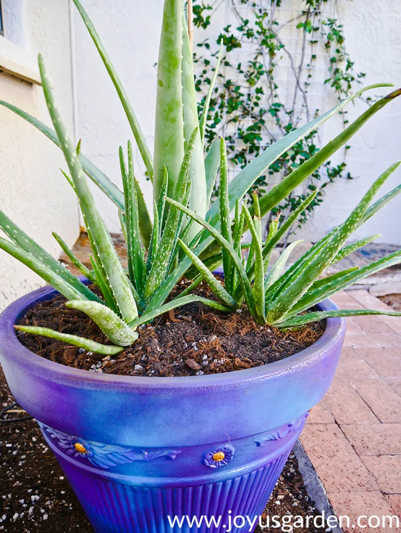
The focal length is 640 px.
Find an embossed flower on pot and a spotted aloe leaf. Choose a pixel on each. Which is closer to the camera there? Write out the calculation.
Embossed flower on pot: at (104, 450), depth ≈ 75.5 cm
Spotted aloe leaf: at (92, 212), depth ≈ 68.3 cm
Compare the depths: 68.3 < 75.5
Answer: spotted aloe leaf
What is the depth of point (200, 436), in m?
0.728
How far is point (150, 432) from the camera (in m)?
0.717
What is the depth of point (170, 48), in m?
0.810
